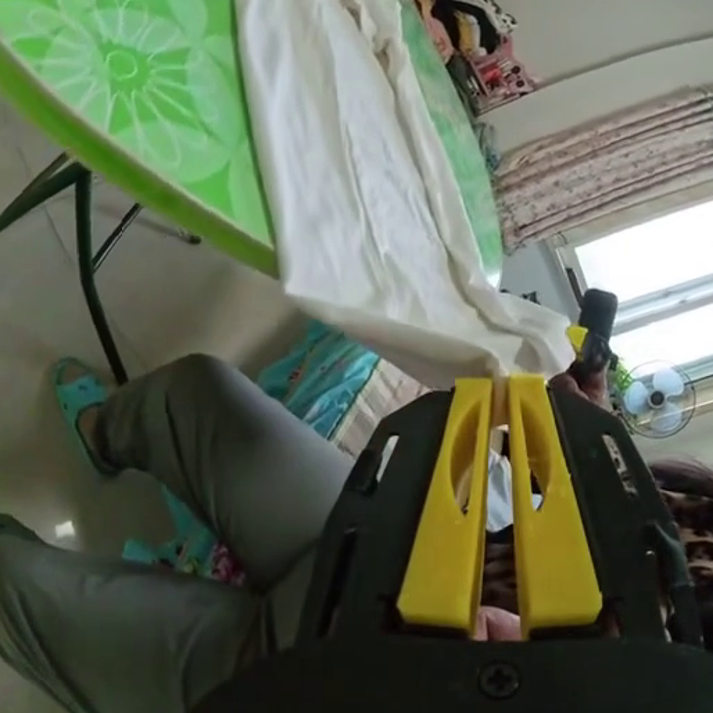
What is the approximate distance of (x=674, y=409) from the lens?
6.441 feet

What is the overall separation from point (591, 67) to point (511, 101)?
1.772 feet

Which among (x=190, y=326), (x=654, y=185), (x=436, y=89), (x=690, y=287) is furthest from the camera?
(x=690, y=287)

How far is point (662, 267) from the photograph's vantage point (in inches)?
90.28

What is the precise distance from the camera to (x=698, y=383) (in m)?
2.459

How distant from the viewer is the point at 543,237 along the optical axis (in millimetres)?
2074

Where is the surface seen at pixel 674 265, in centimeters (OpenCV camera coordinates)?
(236.9, -76.7, 224.0)

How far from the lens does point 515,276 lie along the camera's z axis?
2378 mm

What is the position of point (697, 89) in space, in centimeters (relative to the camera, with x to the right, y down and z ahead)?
(172.7, -159.6, 128.6)

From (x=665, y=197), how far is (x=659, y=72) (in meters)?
0.799

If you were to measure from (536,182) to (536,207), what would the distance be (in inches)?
6.30

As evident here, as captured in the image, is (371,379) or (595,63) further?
(595,63)

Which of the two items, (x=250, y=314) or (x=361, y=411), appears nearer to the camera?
(x=361, y=411)

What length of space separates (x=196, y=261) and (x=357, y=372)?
2.595ft

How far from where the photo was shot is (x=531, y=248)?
88.16 inches

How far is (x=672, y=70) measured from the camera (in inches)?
52.61

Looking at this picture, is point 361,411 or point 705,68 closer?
point 361,411

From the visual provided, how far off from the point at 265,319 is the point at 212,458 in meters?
0.987

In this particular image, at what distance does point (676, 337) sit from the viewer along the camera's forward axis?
245.3cm

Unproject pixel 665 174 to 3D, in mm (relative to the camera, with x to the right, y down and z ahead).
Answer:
(1646, -1102, 1577)

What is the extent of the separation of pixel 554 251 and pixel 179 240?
210.5 centimetres

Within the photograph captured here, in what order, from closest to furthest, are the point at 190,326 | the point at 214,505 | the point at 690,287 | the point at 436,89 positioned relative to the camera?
the point at 214,505 → the point at 436,89 → the point at 190,326 → the point at 690,287

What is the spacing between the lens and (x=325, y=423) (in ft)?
2.321
